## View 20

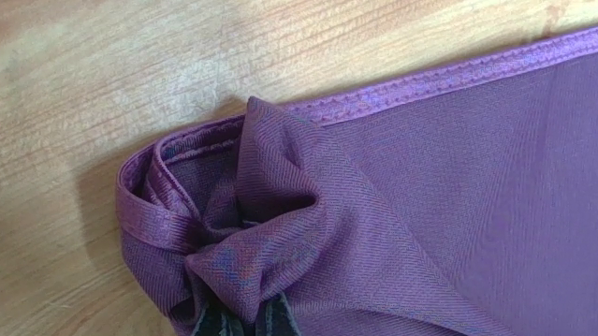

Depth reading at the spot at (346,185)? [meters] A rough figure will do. I'd estimate 0.16m.
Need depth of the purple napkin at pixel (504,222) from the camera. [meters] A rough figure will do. It's about 0.20m away.
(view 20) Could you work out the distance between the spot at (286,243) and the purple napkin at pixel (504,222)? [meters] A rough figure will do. Somewhere around 0.09m.
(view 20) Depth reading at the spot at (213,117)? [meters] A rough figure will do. I'd estimate 0.15m.
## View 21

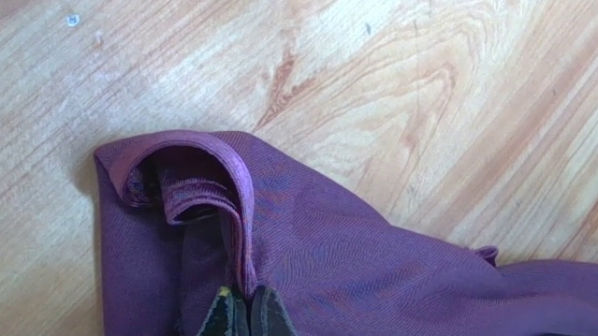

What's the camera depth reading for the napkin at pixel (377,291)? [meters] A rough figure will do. Looks like 0.18m.
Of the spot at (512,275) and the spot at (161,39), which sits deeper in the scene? The spot at (512,275) is the farther one.
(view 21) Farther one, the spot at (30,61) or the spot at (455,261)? The spot at (455,261) is the more distant one.
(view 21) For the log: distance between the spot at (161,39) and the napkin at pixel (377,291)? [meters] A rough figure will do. About 0.09m apart.
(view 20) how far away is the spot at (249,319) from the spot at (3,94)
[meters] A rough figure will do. I get 0.07m.
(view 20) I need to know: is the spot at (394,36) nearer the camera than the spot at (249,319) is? No
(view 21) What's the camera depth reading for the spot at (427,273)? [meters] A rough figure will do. Maybe 0.19m.
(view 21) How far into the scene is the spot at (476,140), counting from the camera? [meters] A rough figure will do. I'd estimate 0.23m.
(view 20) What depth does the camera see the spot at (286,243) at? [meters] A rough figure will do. Somewhere near 0.14m.
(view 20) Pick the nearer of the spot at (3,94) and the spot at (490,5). The spot at (3,94) is closer to the camera.
